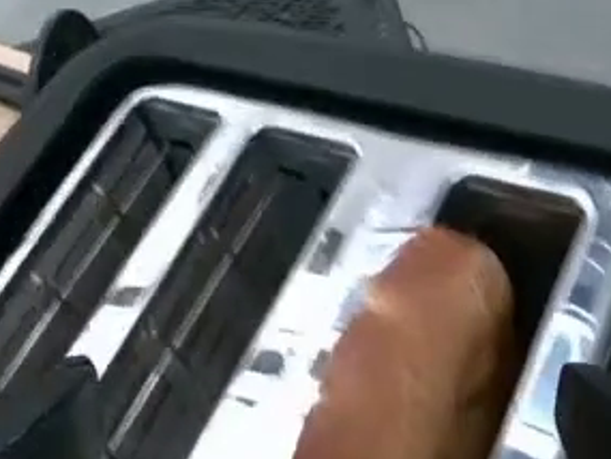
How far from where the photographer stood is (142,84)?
22.0cm

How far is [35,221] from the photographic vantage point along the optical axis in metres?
0.200

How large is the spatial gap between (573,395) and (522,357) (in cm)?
5.1

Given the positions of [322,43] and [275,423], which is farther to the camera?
[322,43]

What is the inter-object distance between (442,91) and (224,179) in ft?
0.206

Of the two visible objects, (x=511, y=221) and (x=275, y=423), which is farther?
(x=511, y=221)

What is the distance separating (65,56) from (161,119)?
0.874ft

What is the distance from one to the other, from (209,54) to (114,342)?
9.0cm

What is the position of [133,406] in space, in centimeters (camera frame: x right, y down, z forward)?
(-4.2, 4.4, 16.6)

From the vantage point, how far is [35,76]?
16.90 inches

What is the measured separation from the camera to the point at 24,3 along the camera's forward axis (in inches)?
72.96

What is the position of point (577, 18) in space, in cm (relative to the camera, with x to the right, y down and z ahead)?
(51.7, -40.1, 138.1)

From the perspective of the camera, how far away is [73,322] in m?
0.202

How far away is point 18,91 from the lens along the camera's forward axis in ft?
1.492

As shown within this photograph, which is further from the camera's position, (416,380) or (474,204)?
(474,204)

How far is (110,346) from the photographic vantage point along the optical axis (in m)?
0.170

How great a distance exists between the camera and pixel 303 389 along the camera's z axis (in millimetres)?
154

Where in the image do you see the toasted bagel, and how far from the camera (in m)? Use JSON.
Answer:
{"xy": [401, 400], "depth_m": 0.121}
